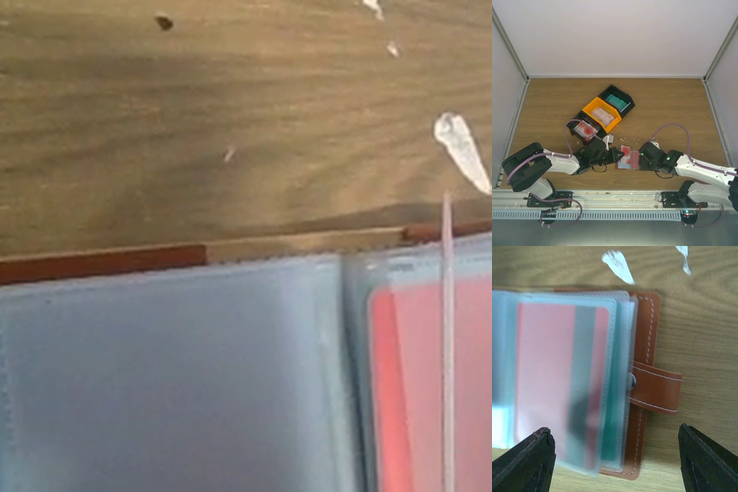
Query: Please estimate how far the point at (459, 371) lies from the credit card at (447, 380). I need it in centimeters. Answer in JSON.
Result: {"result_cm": 0.8}
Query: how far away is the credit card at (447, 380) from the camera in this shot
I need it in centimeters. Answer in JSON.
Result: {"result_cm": 15.4}
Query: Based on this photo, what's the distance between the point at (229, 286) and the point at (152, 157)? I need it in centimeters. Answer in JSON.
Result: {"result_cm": 2.2}
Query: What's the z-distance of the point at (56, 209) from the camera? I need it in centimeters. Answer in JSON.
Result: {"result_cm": 13.1}
